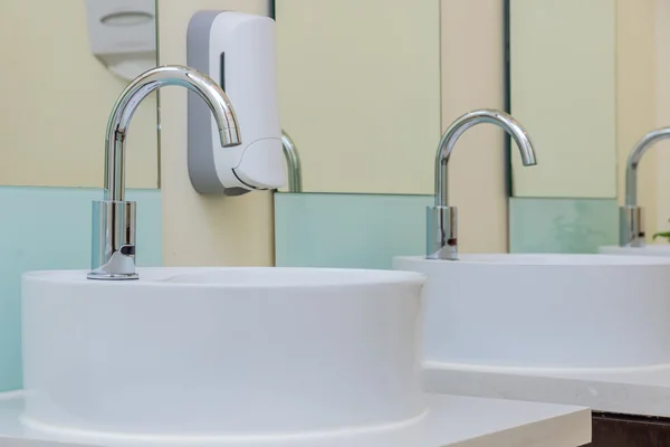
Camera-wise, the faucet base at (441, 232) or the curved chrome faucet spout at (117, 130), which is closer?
the curved chrome faucet spout

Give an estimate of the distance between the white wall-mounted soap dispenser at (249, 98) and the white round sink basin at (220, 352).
roughly 50 cm

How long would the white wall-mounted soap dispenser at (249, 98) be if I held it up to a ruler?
roughly 24 cm

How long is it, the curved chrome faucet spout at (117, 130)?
roughly 26 cm

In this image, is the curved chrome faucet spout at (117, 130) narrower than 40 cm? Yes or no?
yes

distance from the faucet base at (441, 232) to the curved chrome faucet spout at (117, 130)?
roughly 67 cm

